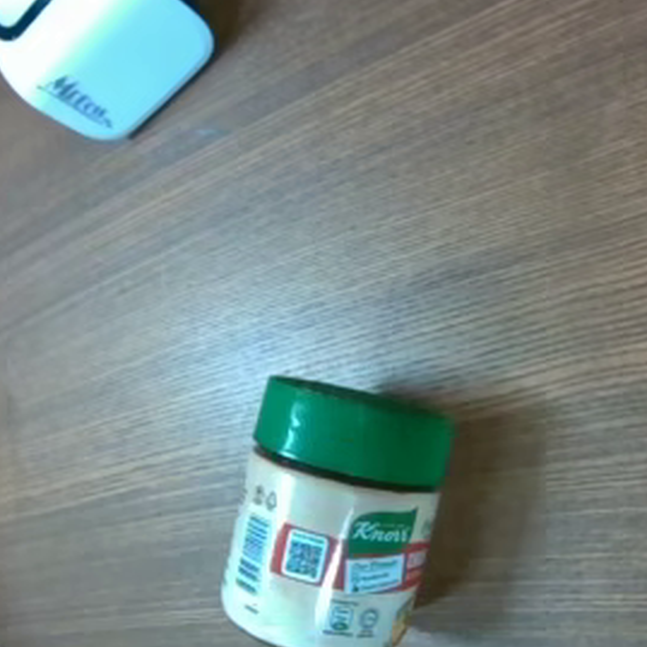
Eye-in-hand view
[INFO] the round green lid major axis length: 6 centimetres
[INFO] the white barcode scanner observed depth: 34 centimetres
